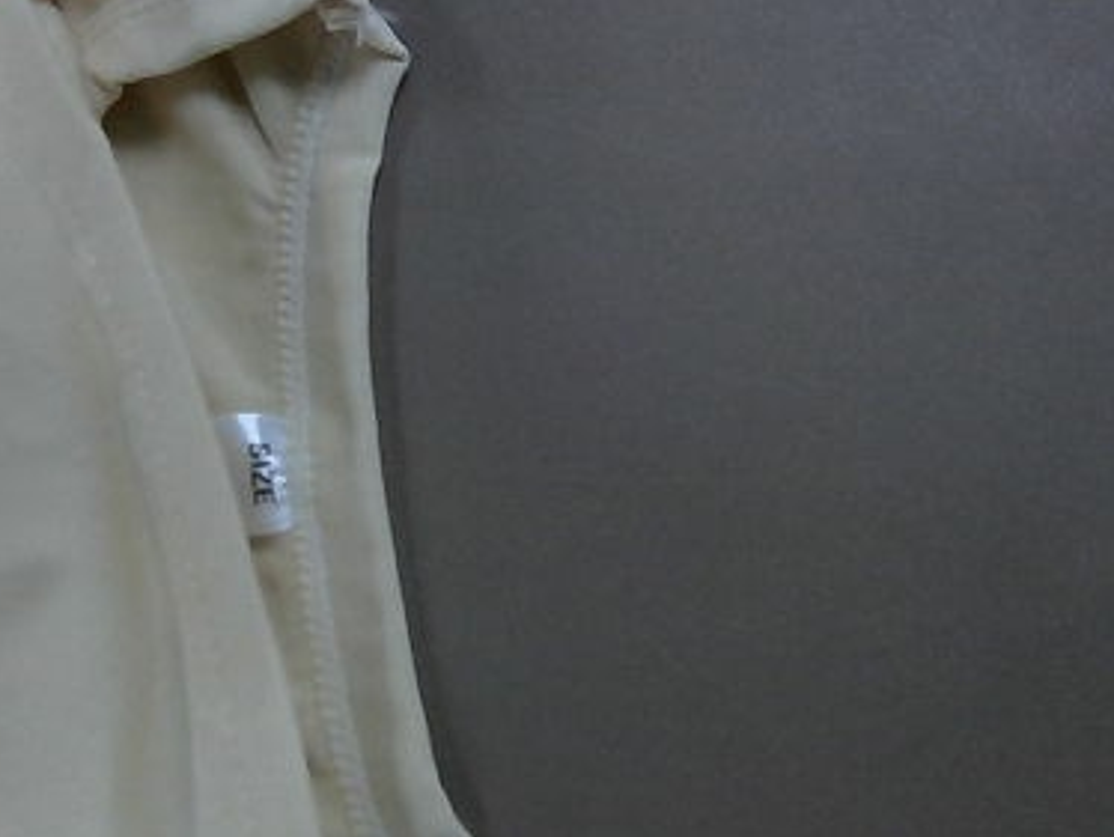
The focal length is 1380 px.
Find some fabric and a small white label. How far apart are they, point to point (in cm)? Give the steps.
Fabric: pixel (19, 764), depth ≈ 22.2 cm
Small white label: pixel (251, 436), depth ≈ 23.2 cm
Difference in the image plane ≈ 6.3 cm
Depth difference = 23.2 − 22.2 = 1.0 cm
Total distance = √(difference in the image plane² + depth difference²) = √(6.3² + 1.0²) = 6.4 cm
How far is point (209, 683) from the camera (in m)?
0.222
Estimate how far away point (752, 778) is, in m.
0.217
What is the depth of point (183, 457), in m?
0.226
